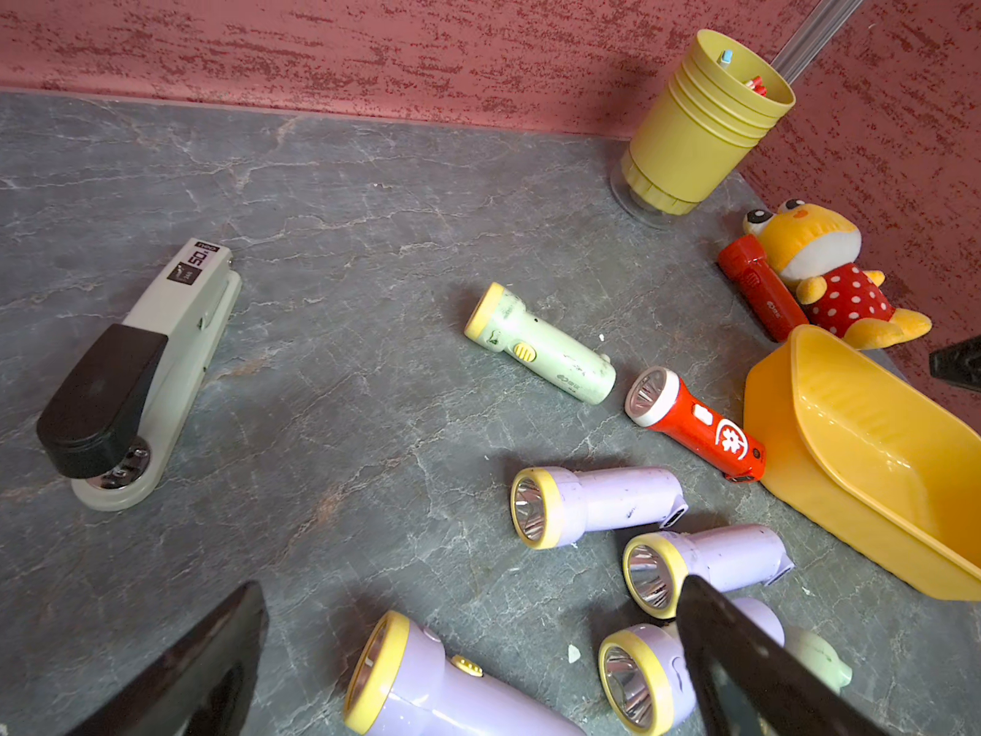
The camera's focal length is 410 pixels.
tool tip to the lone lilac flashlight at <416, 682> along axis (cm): 4.1
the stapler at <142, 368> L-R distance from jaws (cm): left 15.5
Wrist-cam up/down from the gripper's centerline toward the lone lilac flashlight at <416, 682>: down
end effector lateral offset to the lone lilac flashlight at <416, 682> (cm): left 2.4
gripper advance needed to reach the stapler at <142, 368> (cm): 11.1
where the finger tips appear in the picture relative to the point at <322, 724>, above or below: above
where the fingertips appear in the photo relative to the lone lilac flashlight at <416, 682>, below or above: above
